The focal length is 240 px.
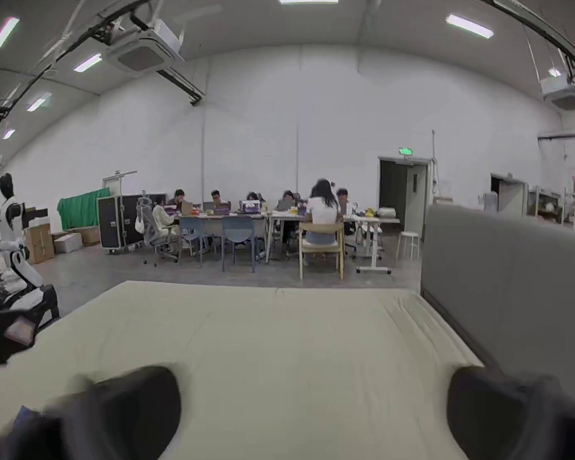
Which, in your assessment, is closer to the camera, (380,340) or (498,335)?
(498,335)

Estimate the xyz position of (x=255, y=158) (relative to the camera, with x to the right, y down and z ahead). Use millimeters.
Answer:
(-844, -1872, 6014)

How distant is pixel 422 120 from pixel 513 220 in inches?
253.84

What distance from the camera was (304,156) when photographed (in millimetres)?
5874

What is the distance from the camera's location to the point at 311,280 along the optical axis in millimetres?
2928

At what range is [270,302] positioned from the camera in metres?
1.144

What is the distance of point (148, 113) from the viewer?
6.163m

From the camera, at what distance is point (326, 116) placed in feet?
18.625

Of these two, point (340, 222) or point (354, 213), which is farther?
point (354, 213)

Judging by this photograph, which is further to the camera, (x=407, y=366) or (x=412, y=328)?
(x=412, y=328)

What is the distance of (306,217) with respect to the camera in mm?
2994

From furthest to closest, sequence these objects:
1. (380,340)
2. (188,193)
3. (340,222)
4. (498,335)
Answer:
(188,193) → (340,222) → (380,340) → (498,335)

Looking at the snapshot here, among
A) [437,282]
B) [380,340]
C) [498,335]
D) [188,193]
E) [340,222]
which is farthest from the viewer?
[188,193]

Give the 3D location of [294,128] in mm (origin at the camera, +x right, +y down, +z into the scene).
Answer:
(133, -2630, 5804)

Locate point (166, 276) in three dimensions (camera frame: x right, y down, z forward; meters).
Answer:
(-1.771, 0.628, 3.151)

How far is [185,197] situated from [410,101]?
6723 mm

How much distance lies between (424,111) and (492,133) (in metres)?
2.505

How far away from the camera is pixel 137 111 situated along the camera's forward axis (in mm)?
6193

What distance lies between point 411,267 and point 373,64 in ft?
18.285

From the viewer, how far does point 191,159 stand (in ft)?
20.371

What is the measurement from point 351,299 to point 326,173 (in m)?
5.106

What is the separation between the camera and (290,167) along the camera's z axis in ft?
19.516

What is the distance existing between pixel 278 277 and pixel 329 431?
2.646 m
